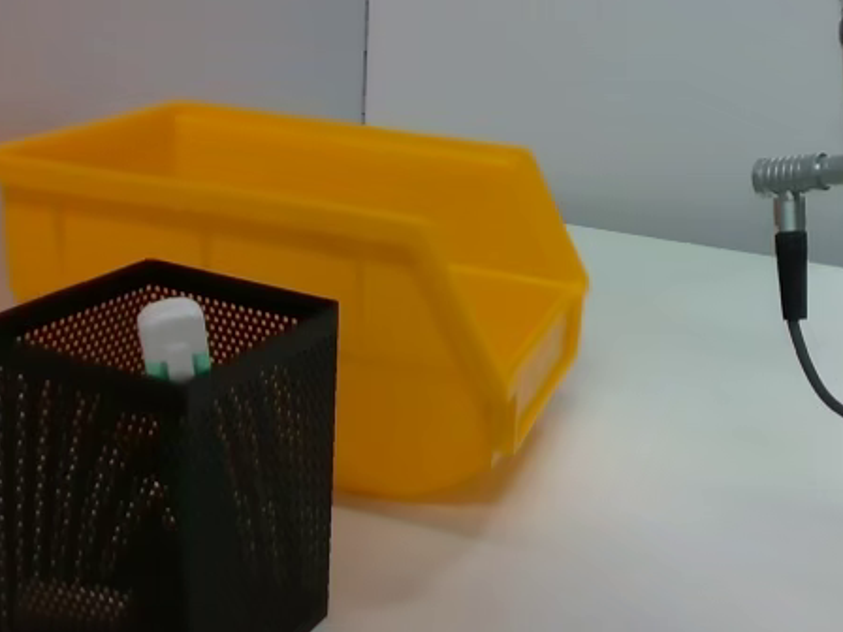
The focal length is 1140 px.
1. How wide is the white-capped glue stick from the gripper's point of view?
15 millimeters
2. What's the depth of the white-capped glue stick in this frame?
281 millimeters
